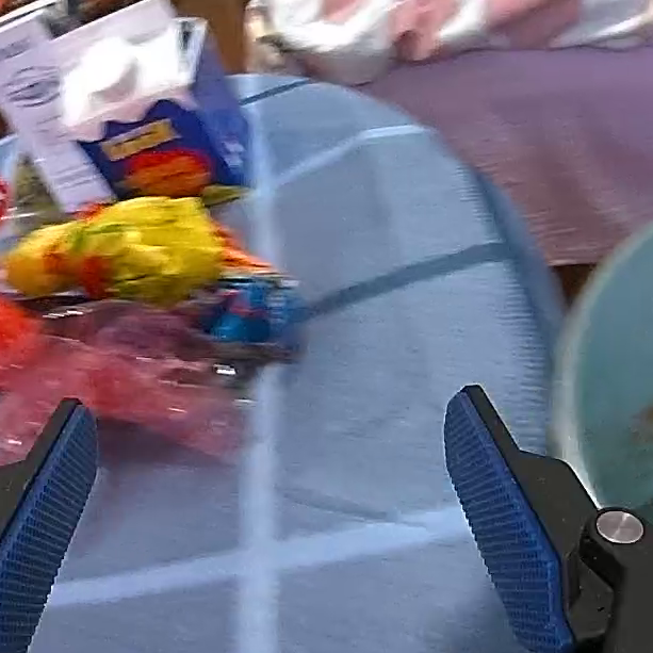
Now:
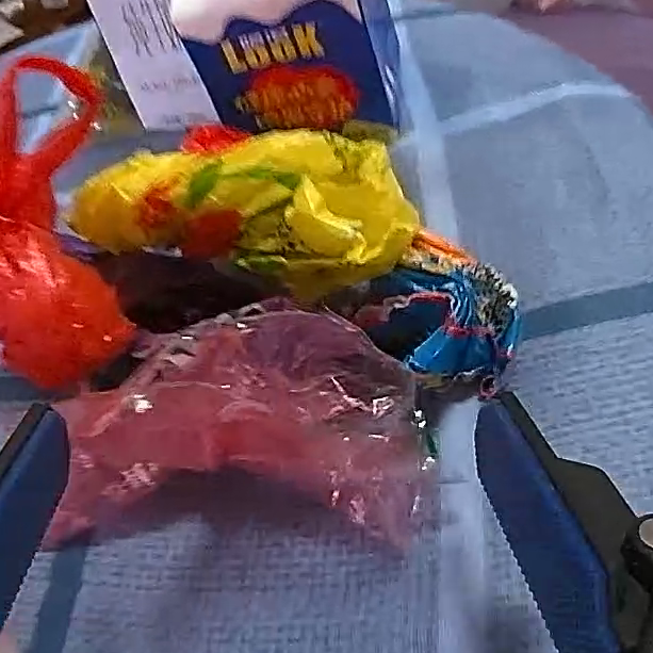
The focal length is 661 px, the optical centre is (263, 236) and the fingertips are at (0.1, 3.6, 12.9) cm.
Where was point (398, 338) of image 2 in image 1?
[212, 323]
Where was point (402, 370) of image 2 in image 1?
[216, 345]
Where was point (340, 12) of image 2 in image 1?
[178, 108]
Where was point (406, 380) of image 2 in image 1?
[216, 348]
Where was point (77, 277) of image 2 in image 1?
[7, 310]
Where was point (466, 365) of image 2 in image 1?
[257, 337]
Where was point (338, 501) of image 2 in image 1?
[178, 431]
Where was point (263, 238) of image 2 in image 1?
[125, 271]
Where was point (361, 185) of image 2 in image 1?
[174, 226]
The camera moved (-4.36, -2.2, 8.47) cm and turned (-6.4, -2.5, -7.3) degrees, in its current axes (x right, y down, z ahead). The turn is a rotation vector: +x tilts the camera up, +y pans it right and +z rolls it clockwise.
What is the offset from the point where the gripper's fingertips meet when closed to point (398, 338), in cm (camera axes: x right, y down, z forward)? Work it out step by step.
In image 1: (212, 323)
Lens distortion: small
With the camera's turn undone = (212, 323) rotated by (6.4, 2.5, 7.3) degrees = (235, 243)
Parallax in x = 235 - 398 = -163 px
Pixels from centre = 235 - 263 = -28 px
Depth = (focal length * move right - pixels from centre * move ahead) / parallax = (661 * (-4.36) - (-28) * 8.47) / (-163) = (-2881.96 - (-237.16)) / (-163) = -2644.8 / (-163) = 16.2 cm
Right of the camera = (x - centre x) * depth / focal length = (398 - 263) * 16.2 / 661 = 3.3 cm
Down from the camera = (y - centre y) * depth / focal length = (338 - 236) * 16.2 / 661 = 2.5 cm
Offset = (right, down, depth) - fingertips = (3.3, 2.5, 16.2) - (0.1, 3.6, 12.9) = (3.2, -1.1, 3.3) cm
Between the fingers? no
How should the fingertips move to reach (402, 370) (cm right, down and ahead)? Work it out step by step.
In image 1: (216, 345)
Lens distortion: small
With the camera's turn undone = (216, 345) rotated by (6.4, 2.5, 7.3) degrees = (237, 265)
Parallax in x = 237 - 402 = -165 px
Pixels from centre = 237 - 263 = -26 px
Depth = (focal length * move right - pixels from centre * move ahead) / parallax = (661 * (-4.36) - (-26) * 8.47) / (-165) = (-2881.96 - (-220.22)) / (-165) = -2661.74 / (-165) = 16.1 cm
Right of the camera ≈ 3.5 cm
Down from the camera ≈ 3.4 cm
Offset = (right, down, depth) - fingertips = (3.5, 3.4, 16.1) - (0.1, 3.6, 12.9) = (3.4, -0.2, 3.2) cm
Between the fingers? no
